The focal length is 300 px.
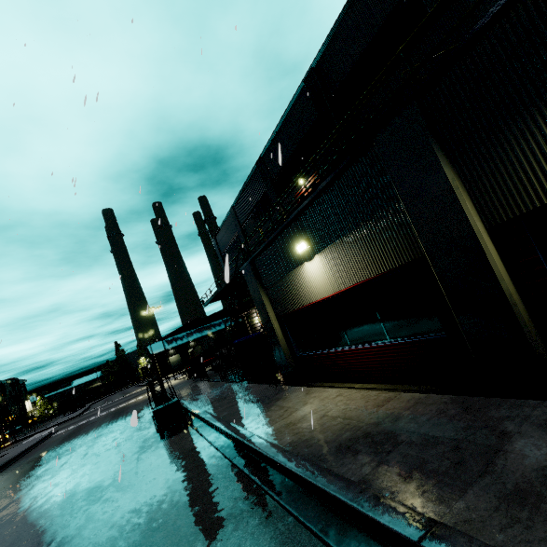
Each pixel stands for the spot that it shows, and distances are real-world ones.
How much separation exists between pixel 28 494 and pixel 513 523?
15729mm

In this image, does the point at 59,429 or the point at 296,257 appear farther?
the point at 59,429

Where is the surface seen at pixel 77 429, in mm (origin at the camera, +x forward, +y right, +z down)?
(29191, -18965, 15092)

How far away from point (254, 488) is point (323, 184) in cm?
636

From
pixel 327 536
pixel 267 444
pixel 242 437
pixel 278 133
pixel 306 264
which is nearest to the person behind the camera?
pixel 327 536

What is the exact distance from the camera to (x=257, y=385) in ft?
43.6

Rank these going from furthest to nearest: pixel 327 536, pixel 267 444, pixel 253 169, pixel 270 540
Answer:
1. pixel 253 169
2. pixel 267 444
3. pixel 270 540
4. pixel 327 536

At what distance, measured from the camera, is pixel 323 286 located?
8.45 m

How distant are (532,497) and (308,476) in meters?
2.73

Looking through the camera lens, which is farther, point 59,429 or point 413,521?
point 59,429

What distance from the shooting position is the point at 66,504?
847 cm

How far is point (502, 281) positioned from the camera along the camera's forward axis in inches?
172

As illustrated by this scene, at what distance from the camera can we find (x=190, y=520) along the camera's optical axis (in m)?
5.08

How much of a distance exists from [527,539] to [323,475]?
249 centimetres

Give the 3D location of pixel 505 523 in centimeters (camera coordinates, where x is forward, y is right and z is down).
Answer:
(250, 202, 217)

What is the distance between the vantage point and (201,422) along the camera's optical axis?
37.4ft

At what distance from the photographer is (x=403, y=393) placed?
19.9 feet

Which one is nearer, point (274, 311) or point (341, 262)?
point (341, 262)

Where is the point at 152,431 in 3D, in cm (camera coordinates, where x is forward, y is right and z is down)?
(1374, -555, 728)

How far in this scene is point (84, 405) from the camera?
7749cm

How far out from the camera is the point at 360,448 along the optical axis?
4.64 m

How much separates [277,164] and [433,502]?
880 inches

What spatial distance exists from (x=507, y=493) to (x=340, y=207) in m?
5.74
